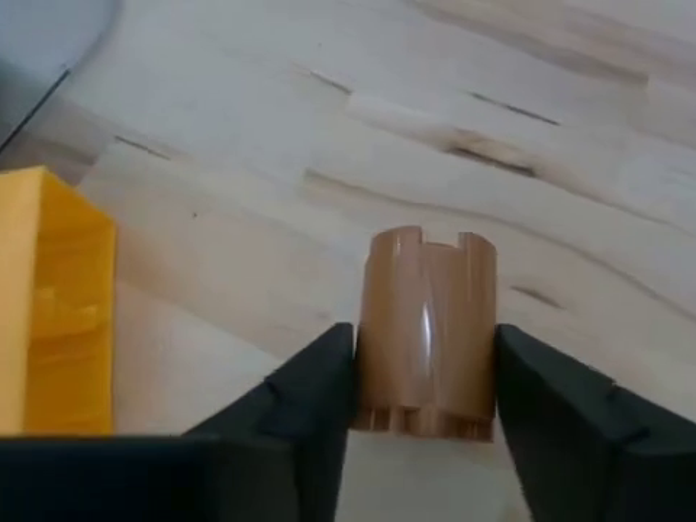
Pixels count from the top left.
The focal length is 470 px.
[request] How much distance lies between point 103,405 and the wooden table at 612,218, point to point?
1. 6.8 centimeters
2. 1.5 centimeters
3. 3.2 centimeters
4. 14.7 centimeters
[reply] 4.
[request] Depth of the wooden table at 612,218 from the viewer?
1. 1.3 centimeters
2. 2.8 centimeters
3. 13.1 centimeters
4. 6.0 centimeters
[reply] 3.
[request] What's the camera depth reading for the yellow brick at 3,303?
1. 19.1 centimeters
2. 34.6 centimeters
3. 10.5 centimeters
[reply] 3.
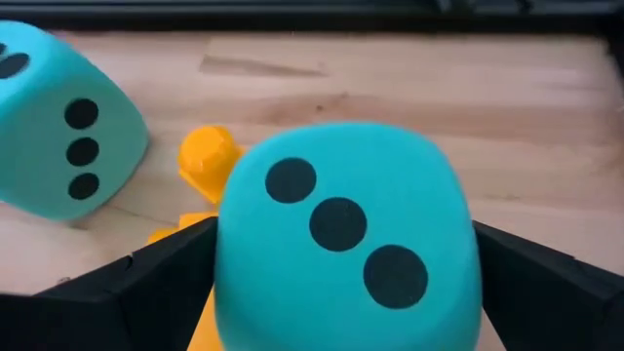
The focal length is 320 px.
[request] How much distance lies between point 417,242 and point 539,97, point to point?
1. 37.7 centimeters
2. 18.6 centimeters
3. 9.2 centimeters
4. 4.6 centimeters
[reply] 2.
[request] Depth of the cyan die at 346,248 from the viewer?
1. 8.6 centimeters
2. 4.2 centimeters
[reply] 1.
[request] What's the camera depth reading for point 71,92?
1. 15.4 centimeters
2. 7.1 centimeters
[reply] 1.
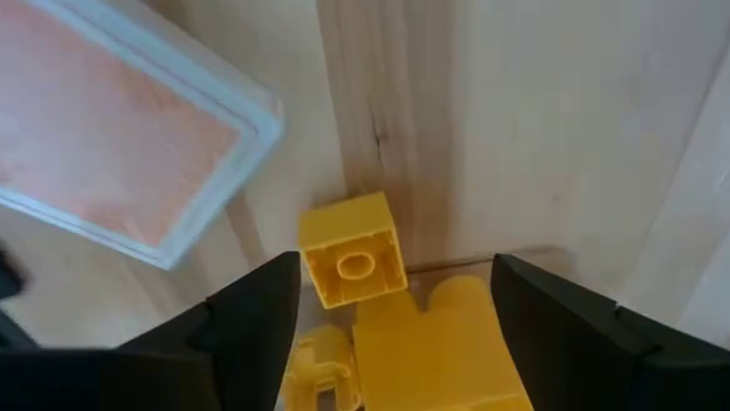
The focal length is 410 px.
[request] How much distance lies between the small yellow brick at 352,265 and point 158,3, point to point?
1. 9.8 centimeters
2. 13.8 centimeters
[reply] 1.
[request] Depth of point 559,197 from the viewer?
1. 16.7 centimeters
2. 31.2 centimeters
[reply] 1.
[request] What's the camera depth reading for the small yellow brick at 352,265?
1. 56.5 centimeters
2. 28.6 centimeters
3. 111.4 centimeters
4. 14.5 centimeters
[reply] 4.
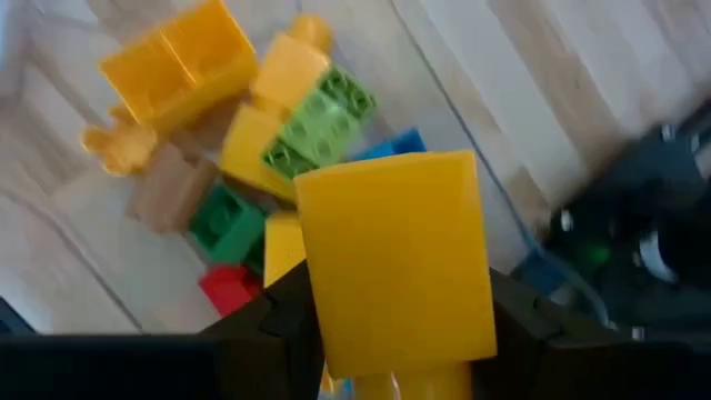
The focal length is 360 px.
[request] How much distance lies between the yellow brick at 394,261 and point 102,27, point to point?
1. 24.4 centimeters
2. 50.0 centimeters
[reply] 1.
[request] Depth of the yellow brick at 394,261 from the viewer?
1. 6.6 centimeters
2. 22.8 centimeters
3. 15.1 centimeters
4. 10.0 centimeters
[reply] 1.
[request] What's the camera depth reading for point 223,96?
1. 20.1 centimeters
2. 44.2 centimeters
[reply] 1.
